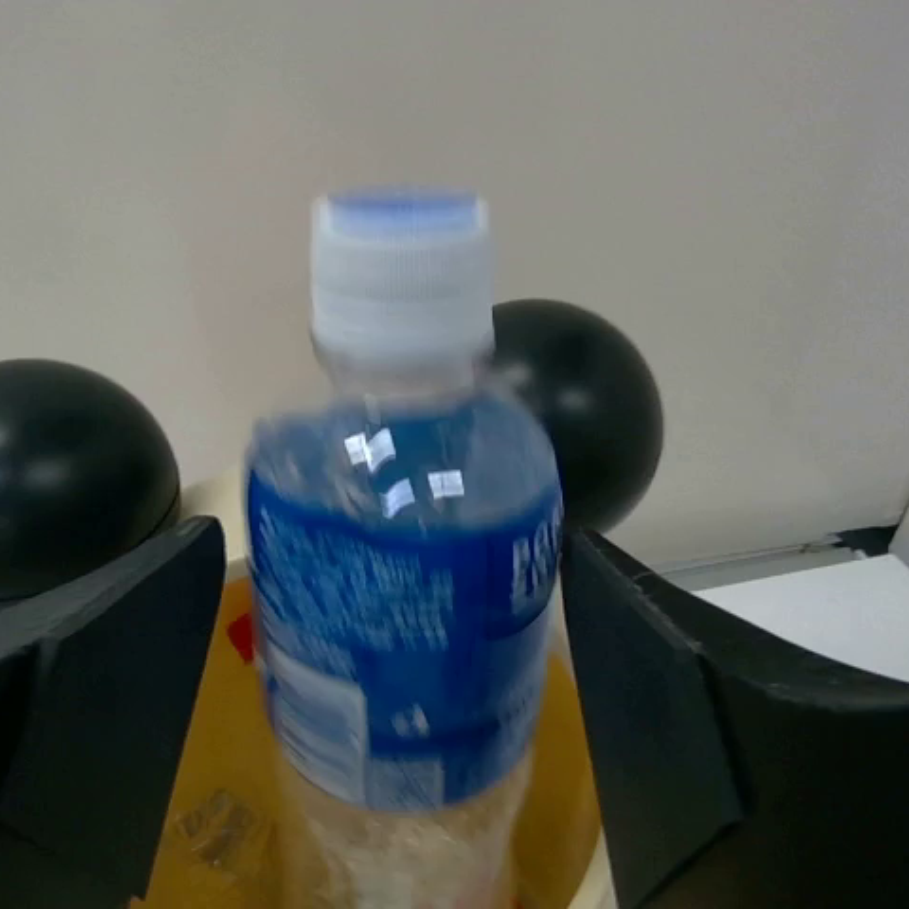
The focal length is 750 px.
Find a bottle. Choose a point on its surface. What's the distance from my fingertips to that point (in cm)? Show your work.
Where the fingertips would meet: pixel (388, 544), depth ≈ 14.9 cm
Bottle: pixel (404, 502), depth ≈ 11.8 cm
Forward = object depth - fingertip depth = 11.8 - 14.9 = -3.1 cm
Right of the fingertips ≈ 0.4 cm
Down from the fingertips ≈ -1.0 cm
Straight-line distance = √(forward² + right² + down²) = √((-3.1)² + 0.4² + (-1.0)²) = 3.3 cm
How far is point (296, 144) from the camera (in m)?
0.401
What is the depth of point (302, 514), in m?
0.121
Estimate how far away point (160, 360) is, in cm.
45.9
